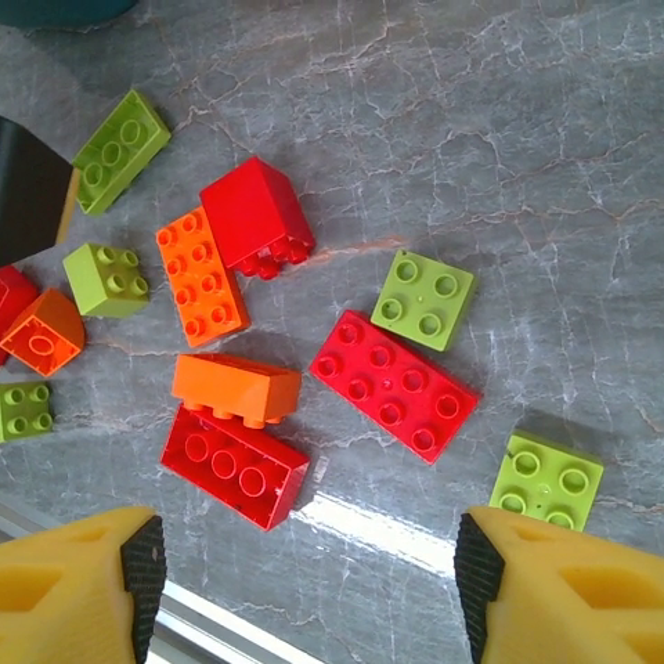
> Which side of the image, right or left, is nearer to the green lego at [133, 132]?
left
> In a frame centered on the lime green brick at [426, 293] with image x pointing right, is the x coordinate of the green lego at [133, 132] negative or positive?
negative
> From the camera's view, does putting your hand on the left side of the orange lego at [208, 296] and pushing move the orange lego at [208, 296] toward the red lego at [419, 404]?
yes
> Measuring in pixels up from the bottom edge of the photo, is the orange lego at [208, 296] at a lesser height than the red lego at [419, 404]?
no
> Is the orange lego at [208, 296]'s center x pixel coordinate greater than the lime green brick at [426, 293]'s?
no
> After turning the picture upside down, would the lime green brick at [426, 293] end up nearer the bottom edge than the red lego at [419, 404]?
yes
